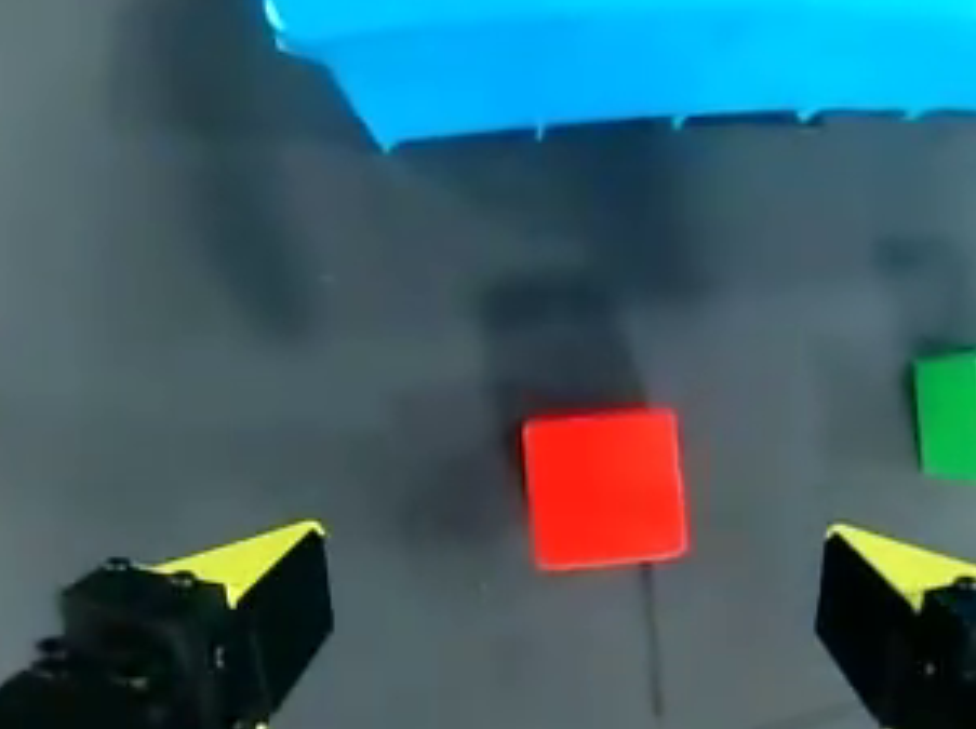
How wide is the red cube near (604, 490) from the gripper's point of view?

2.8 centimeters

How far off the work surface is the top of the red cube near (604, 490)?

2.9 centimeters

